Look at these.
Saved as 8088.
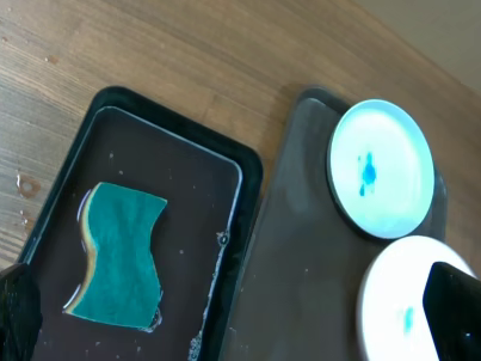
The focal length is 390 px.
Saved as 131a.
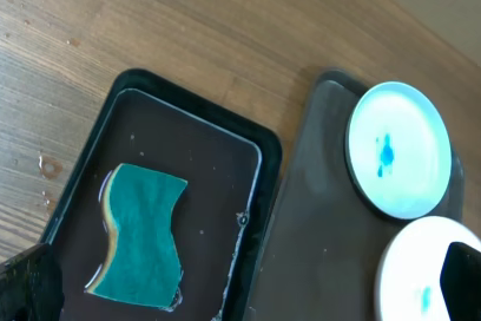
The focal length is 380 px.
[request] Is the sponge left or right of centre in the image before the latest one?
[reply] Left
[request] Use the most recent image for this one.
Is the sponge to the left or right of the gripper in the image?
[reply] Left
